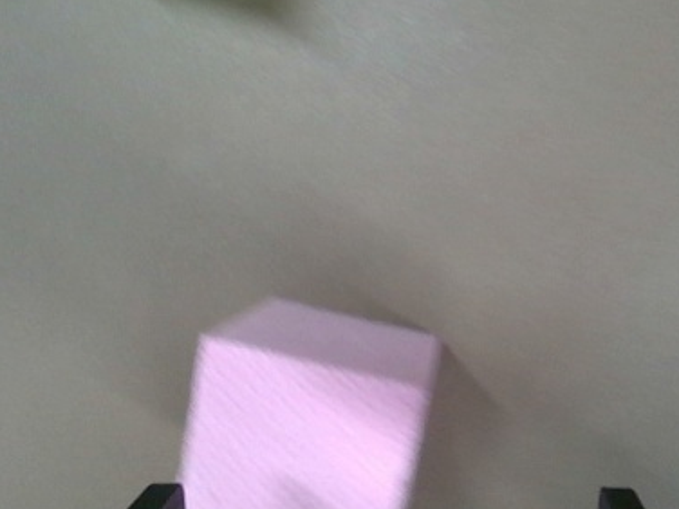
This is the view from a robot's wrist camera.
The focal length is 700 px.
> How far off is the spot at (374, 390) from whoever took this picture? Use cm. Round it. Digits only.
18
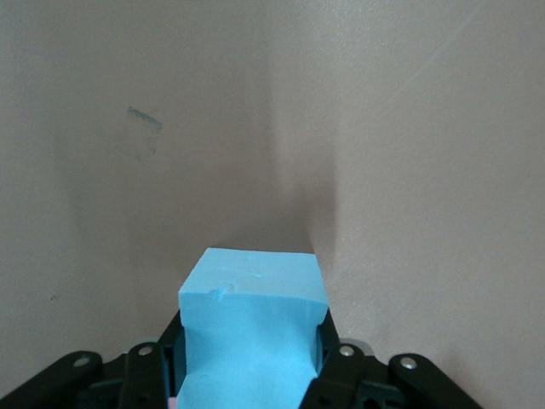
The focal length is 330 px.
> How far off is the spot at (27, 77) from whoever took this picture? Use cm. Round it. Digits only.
17
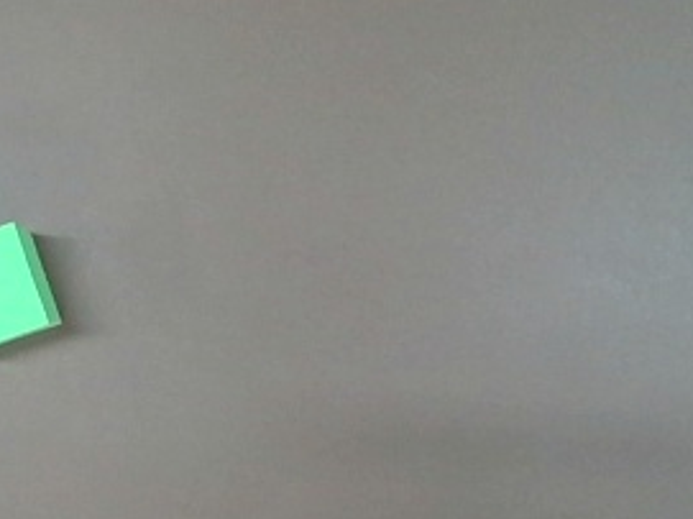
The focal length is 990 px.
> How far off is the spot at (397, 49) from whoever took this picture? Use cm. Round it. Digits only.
64
